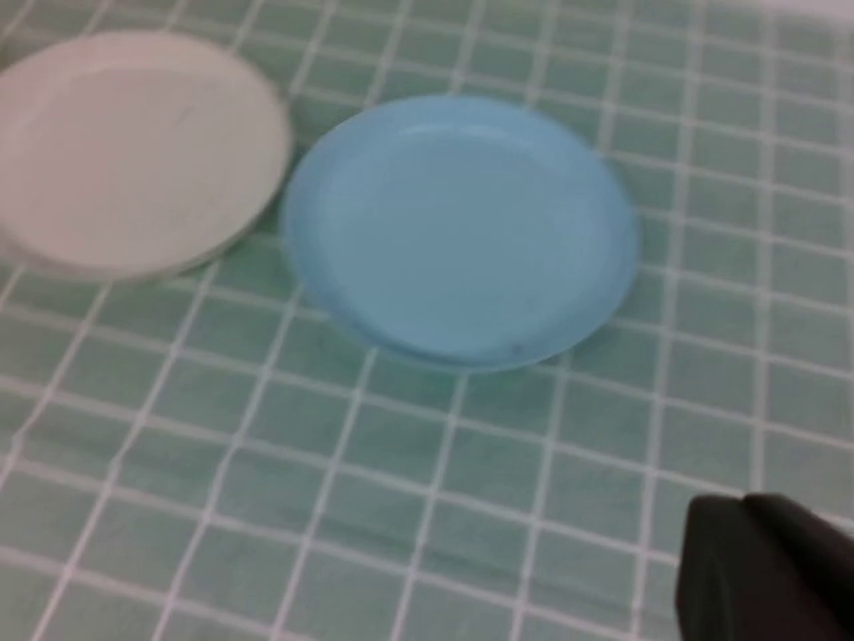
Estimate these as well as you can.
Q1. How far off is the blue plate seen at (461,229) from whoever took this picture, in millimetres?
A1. It's roughly 456 mm from the lens.

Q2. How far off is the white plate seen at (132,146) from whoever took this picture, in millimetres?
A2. It's roughly 469 mm from the lens.

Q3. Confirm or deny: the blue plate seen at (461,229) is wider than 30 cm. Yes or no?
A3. no

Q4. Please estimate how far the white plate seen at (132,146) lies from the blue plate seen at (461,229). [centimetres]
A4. The distance is about 19.5 cm.

